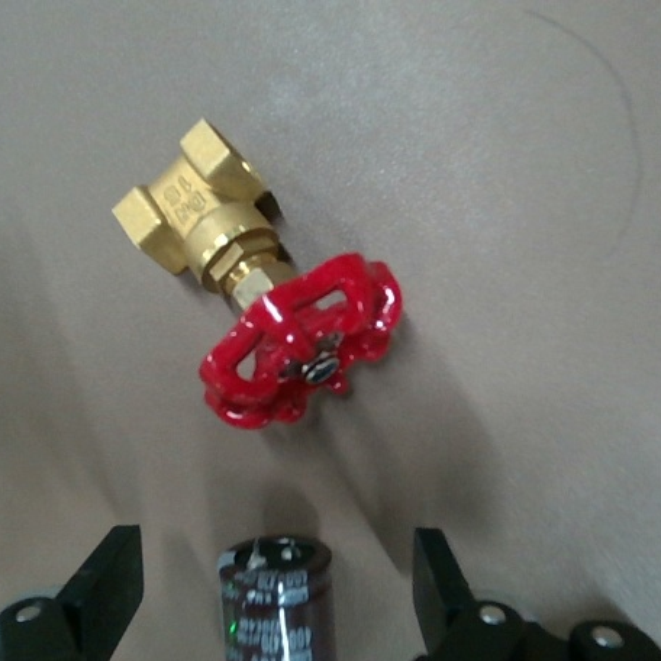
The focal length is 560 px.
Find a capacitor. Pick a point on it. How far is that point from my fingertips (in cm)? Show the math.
Where the fingertips would meet: at (276, 566), depth ≈ 16.4 cm
Capacitor: at (276, 583), depth ≈ 13.6 cm
Ahead = object depth - fingertip depth = 13.6 - 16.4 = -2.8 cm
Right of the fingertips ≈ 0.2 cm
Down from the fingertips ≈ -0.6 cm
Straight-line distance = √(ahead² + right² + down²) = √((-2.8)² + 0.2² + (-0.6)²) = 2.9 cm
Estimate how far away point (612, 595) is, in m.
0.146
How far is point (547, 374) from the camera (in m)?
0.146
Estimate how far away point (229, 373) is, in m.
0.114
